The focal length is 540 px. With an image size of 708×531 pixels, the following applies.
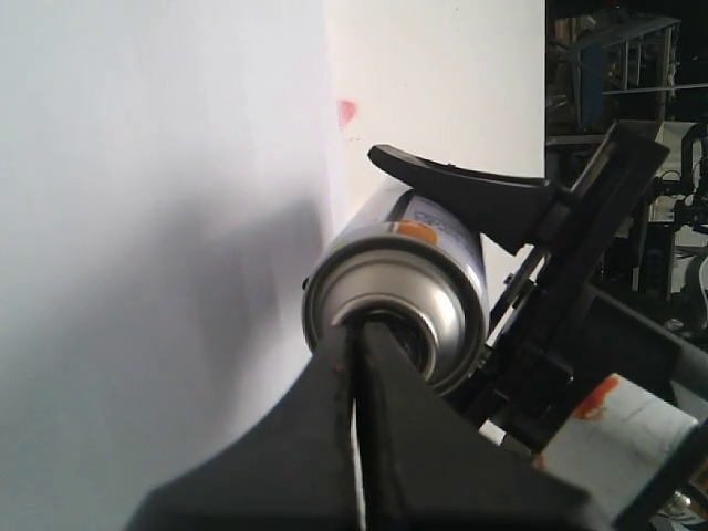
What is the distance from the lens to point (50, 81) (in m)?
0.17

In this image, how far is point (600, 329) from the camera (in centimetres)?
18.7

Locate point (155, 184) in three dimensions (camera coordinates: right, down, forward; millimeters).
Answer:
(-76, -22, 211)

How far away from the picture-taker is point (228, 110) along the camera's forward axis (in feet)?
0.79

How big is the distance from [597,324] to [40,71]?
7.85 inches

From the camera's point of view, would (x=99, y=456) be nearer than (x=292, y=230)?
Yes

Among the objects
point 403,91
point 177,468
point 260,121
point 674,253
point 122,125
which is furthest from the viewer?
point 674,253

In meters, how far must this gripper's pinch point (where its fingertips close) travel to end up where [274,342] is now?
0.17

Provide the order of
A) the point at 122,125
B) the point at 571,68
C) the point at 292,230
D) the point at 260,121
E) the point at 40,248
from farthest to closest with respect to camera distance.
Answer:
the point at 571,68 > the point at 292,230 > the point at 260,121 > the point at 122,125 > the point at 40,248

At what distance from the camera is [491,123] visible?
1.813 feet

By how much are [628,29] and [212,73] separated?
3.32 metres

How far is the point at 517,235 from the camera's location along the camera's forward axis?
201 millimetres

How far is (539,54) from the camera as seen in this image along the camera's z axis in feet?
2.29

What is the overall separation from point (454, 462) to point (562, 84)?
332.6 cm

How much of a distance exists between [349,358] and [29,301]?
0.13 m

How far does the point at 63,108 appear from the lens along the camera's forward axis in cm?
17.9

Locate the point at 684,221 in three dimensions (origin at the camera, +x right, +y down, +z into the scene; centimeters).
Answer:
(193.2, -11.3, 319.9)

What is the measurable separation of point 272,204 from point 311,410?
19.9 centimetres

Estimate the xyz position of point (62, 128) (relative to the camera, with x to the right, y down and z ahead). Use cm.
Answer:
(-9.4, -3.7, 17.9)

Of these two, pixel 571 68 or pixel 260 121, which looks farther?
pixel 571 68

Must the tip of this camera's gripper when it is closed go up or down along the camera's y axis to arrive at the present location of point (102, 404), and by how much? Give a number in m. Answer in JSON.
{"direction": "down", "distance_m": 0.027}

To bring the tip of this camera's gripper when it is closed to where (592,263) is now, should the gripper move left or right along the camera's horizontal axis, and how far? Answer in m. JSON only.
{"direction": "right", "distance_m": 0.080}

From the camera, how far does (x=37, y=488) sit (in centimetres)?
18.1

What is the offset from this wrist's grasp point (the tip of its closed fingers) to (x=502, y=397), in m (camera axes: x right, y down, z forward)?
(0.052, 0.023, 0.073)

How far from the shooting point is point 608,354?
18.4cm

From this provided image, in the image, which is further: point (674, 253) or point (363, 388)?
point (674, 253)

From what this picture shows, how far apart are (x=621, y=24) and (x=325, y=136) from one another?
3.37m
